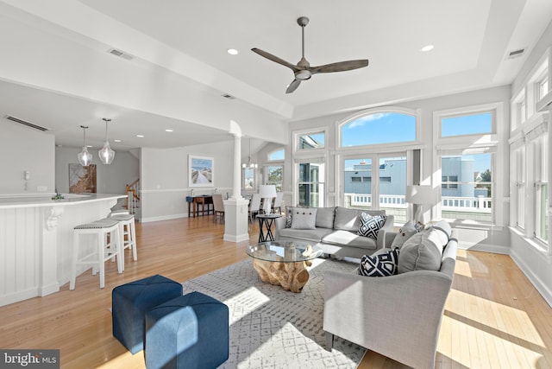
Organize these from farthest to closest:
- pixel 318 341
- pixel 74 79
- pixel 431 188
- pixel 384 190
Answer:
1. pixel 384 190
2. pixel 431 188
3. pixel 74 79
4. pixel 318 341

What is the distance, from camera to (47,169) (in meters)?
6.12

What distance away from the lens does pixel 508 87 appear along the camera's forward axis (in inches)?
190

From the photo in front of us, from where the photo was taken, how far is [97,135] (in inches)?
253

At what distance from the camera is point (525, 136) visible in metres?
3.88

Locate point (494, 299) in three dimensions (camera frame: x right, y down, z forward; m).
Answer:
(2.53, 1.33, 3.04)

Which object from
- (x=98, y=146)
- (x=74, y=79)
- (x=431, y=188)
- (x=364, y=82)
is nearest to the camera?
(x=74, y=79)

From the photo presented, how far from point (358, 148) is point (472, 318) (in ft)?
14.7

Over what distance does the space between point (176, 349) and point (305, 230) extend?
3.24 metres

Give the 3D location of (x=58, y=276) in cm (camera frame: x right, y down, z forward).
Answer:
(-273, 115, 329)

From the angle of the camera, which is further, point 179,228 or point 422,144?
point 179,228

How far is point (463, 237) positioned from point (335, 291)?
463 cm

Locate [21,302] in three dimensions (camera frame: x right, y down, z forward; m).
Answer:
(-2.77, 1.29, 2.86)

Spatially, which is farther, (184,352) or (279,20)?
(279,20)

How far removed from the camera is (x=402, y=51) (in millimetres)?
4074

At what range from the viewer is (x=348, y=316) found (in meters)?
1.95

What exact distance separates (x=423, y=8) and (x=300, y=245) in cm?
330

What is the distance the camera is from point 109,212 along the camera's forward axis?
16.4 ft

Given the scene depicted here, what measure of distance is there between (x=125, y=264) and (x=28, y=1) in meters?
3.46

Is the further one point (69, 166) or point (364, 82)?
point (69, 166)

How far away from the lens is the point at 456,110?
5281 mm

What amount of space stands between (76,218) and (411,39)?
5.34 m

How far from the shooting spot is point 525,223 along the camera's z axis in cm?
395
